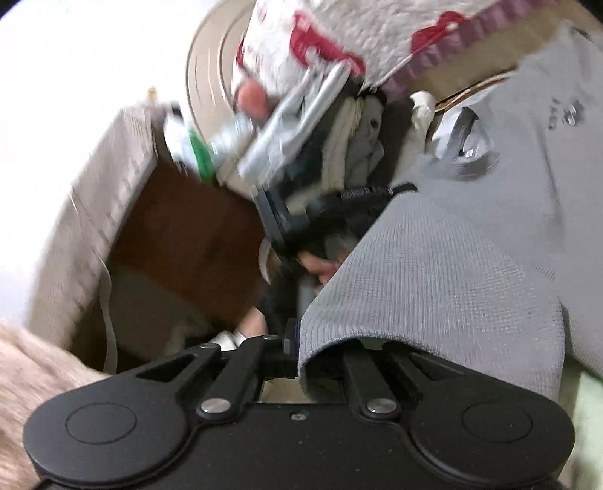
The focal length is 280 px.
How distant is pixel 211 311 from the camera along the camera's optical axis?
2.803 feet

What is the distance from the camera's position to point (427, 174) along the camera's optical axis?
1.563 ft

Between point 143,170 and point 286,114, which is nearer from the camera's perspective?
point 286,114

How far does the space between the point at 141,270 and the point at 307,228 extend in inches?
27.56

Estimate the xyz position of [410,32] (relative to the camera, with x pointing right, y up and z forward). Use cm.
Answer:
(23.6, 47.7, 40.9)

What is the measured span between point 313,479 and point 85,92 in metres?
1.821

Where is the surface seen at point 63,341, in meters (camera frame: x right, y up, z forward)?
(-0.753, -0.265, 0.633)

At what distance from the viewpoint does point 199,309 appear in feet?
2.819

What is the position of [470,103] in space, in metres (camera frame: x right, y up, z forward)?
(0.359, 0.323, 0.435)

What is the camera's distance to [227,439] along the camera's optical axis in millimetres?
45

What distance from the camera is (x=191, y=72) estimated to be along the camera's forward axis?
104.0cm

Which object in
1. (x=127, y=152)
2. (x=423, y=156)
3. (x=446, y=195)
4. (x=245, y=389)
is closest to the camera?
(x=245, y=389)

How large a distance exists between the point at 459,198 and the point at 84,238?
0.883 m

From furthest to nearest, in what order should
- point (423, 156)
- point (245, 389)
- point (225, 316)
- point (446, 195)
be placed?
point (225, 316)
point (423, 156)
point (446, 195)
point (245, 389)

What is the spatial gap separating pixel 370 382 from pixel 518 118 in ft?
1.491

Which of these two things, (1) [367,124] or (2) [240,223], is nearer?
(1) [367,124]

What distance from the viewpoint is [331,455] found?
42 millimetres

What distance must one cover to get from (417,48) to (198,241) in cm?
81.6

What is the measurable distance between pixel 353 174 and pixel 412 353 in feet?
1.419

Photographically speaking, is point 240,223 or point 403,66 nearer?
point 403,66

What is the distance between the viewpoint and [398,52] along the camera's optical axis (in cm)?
47.9

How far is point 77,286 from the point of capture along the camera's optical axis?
2.085 ft

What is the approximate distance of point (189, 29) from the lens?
1101 millimetres
